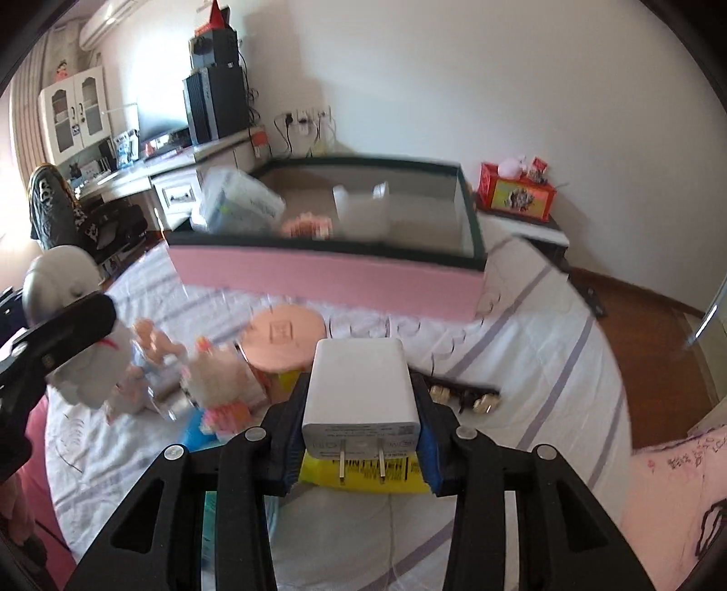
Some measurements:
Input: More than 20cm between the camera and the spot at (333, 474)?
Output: no
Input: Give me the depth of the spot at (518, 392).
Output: around 15.4cm
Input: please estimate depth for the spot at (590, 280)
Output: around 131.5cm
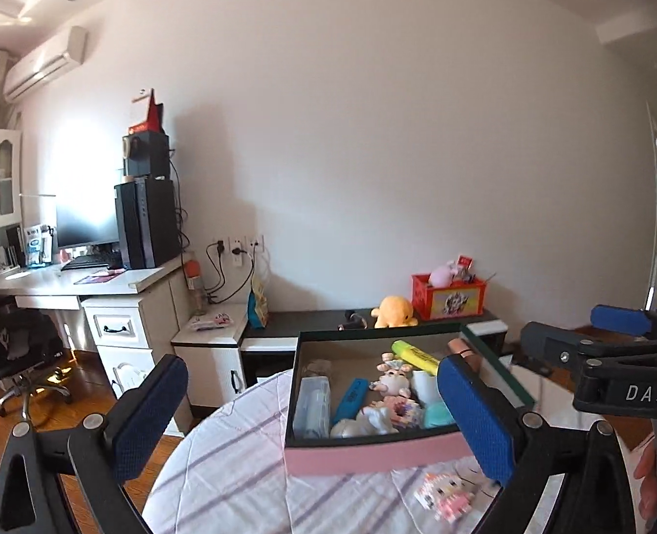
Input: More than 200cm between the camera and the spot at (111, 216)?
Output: no
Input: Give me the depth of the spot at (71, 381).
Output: around 128.3cm
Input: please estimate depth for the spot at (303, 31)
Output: around 117.8cm
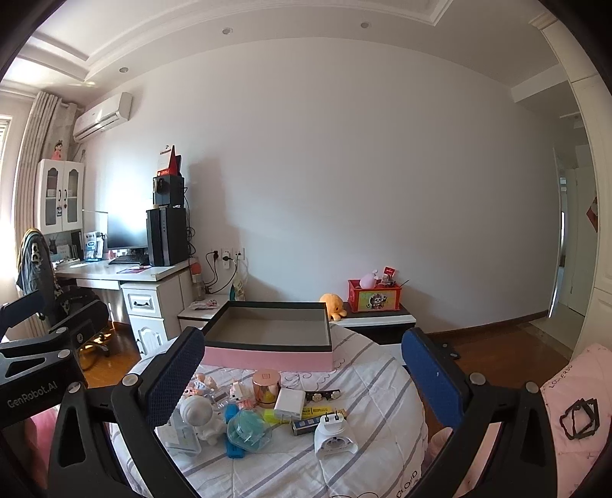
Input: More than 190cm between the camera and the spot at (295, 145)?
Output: no
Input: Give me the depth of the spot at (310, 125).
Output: around 145.6cm
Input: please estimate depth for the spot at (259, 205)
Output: around 155.5cm
